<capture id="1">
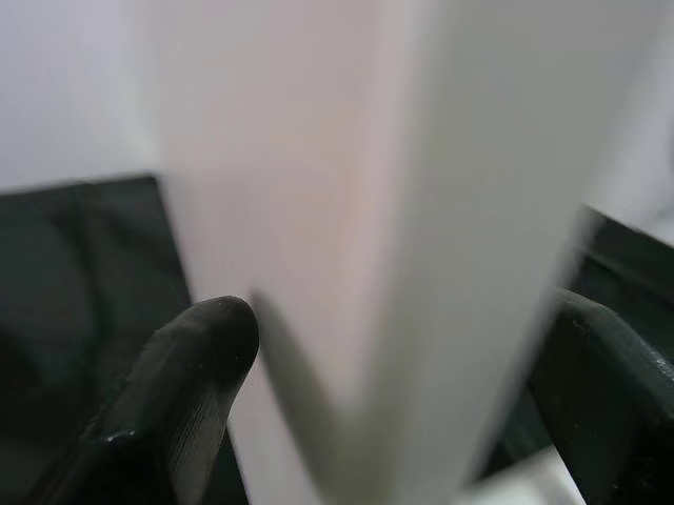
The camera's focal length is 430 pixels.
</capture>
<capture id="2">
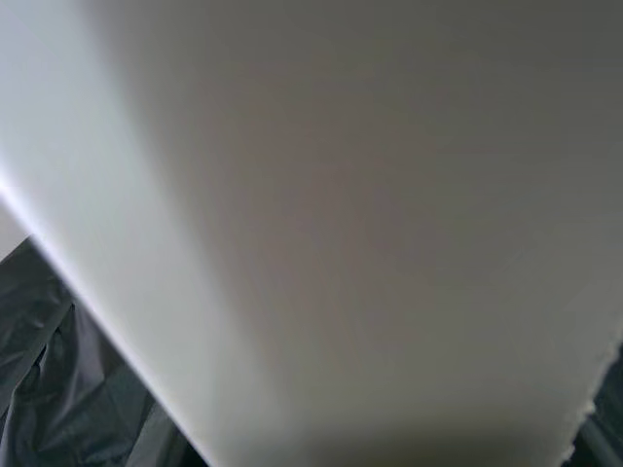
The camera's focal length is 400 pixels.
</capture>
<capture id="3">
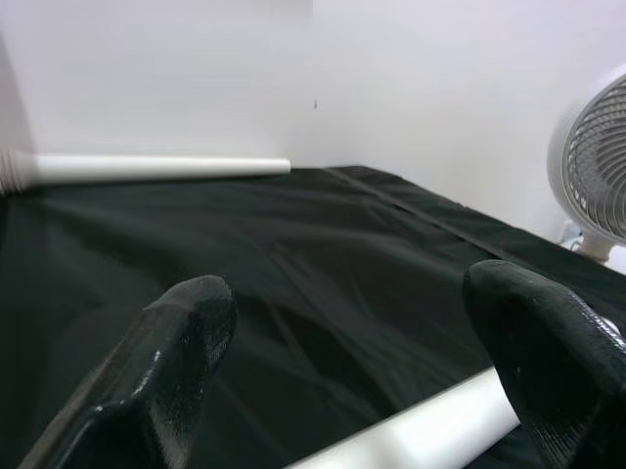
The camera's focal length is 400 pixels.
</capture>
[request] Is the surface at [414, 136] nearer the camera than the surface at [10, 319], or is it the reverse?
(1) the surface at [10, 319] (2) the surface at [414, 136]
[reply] (1)
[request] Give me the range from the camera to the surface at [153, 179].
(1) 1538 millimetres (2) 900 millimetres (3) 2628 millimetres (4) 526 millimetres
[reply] (4)
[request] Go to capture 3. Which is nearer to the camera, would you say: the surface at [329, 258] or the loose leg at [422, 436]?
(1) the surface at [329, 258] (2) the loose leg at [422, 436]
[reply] (2)
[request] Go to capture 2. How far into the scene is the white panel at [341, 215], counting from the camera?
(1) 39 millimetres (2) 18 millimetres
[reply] (1)
